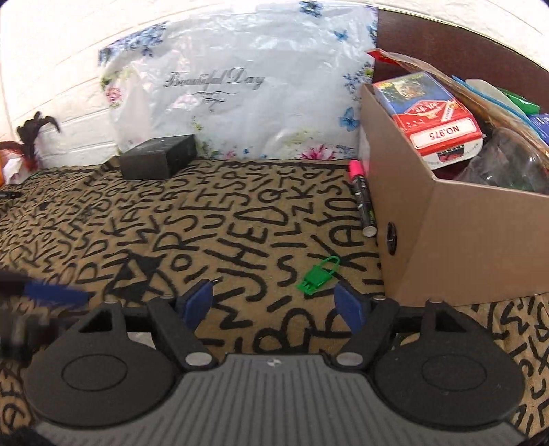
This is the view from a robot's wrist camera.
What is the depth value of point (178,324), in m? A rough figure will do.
0.07 m

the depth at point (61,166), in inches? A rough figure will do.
19 in

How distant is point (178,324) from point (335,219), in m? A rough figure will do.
0.21 m

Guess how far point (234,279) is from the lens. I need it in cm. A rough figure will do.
20 cm

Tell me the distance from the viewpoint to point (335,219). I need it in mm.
253 mm

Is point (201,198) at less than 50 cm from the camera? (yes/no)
yes

